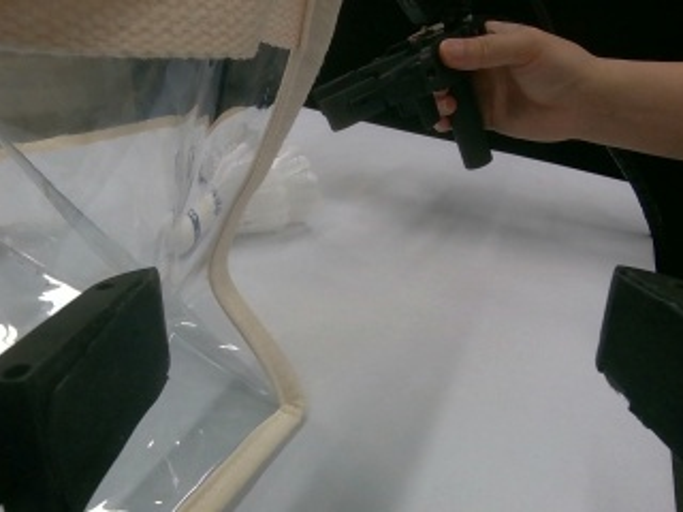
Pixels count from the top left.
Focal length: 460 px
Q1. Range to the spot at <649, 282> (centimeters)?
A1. about 8.3cm

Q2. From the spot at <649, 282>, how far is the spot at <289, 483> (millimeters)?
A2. about 130mm

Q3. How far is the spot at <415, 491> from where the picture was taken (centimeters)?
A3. about 16.3cm

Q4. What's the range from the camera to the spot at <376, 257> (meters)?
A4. about 0.313m

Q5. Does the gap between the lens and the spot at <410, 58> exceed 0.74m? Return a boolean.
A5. false

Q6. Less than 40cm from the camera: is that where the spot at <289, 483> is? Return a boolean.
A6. true

